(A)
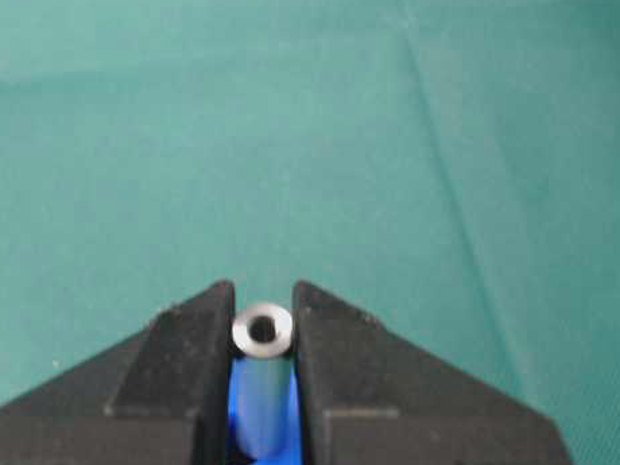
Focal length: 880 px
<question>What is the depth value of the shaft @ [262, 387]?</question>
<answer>15.1 cm</answer>
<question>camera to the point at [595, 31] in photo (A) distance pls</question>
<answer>33.0 cm</answer>
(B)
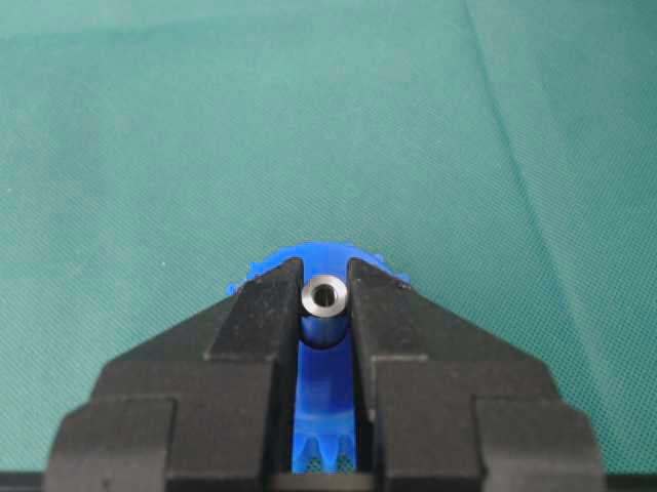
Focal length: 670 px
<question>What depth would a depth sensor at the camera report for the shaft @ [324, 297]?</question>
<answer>14.4 cm</answer>
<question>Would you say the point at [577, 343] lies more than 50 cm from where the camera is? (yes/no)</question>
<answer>No</answer>
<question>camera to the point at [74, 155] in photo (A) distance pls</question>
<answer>29.3 cm</answer>
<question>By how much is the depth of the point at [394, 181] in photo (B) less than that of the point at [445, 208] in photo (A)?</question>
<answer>4.2 cm</answer>
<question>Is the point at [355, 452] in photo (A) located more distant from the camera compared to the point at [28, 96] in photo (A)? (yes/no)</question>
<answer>No</answer>
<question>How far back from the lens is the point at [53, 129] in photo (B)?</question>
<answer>25.7 cm</answer>
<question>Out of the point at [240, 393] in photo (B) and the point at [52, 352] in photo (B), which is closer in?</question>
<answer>The point at [240, 393] in photo (B)</answer>
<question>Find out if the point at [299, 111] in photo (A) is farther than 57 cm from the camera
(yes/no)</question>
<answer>No</answer>
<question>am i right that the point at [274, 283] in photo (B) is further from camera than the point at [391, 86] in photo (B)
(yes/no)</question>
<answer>No</answer>
